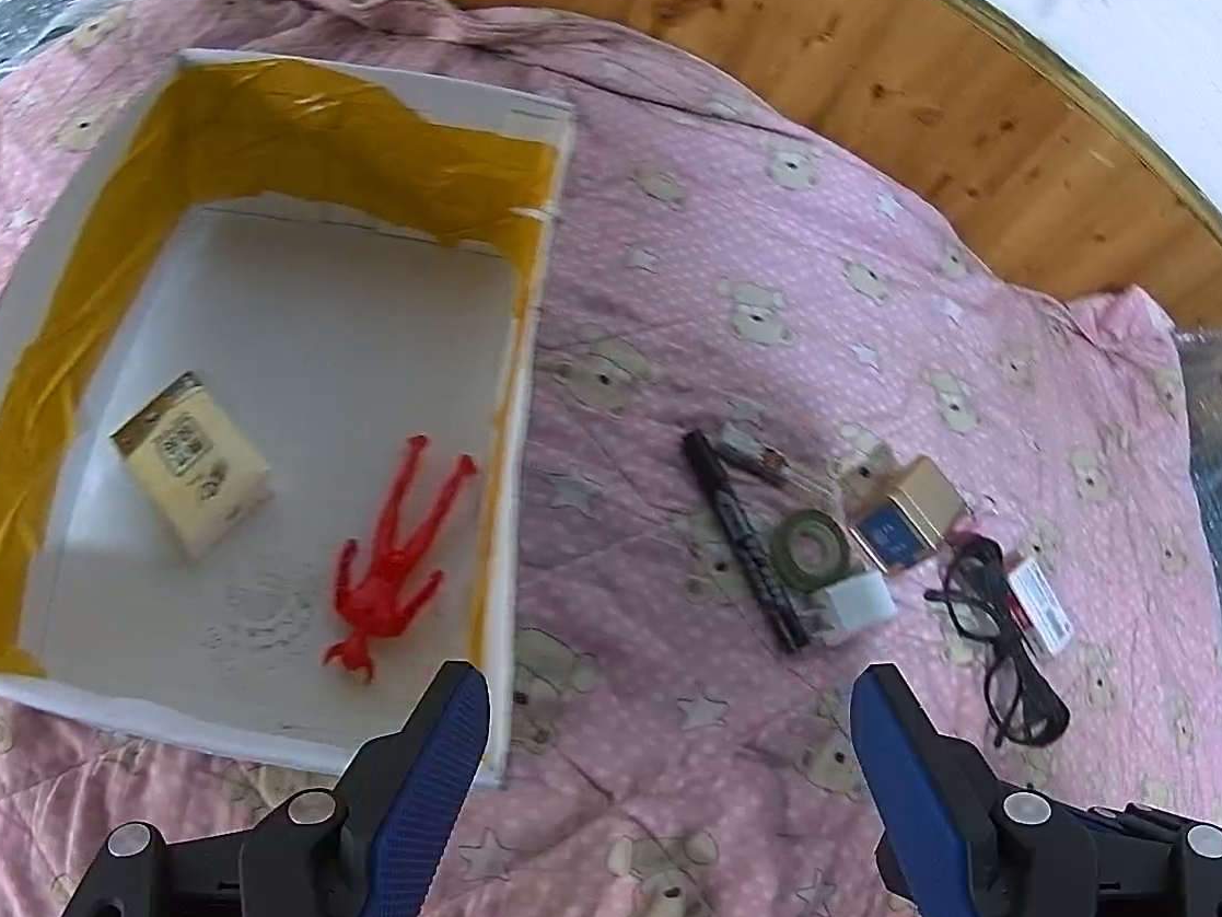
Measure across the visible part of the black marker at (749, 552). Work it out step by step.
Real span ≈ 13.6 cm
Opposite edges: (689, 432), (798, 651)
Span in pixels = √((798 − 689)² + (651 − 432)²) = 245 px
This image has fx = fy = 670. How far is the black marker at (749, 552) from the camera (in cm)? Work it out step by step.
Distance = focal length × real span ÷ span in pixels = 670 × 13.6 ÷ 245 = 37.2 cm
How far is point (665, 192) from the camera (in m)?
0.455
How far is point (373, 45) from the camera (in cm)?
42.8
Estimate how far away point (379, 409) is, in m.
0.320
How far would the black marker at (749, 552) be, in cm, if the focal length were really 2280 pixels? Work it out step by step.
Distance = focal length × real span ÷ span in pixels = 2280 × 13.6 ÷ 245 = 126.6 cm
